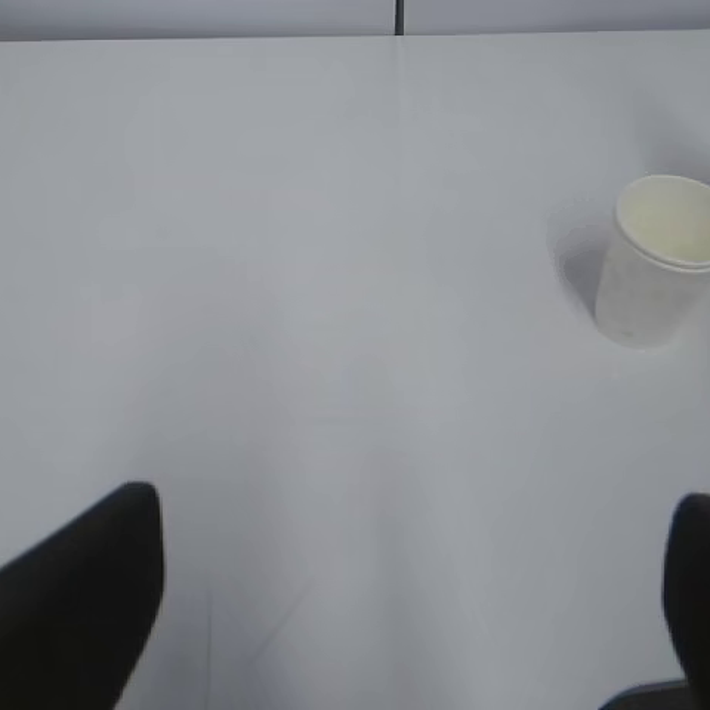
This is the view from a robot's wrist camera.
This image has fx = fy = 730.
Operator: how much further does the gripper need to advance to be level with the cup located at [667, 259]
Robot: 266 mm.
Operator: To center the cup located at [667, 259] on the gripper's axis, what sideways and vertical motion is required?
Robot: Right: 130 mm and down: 29 mm.
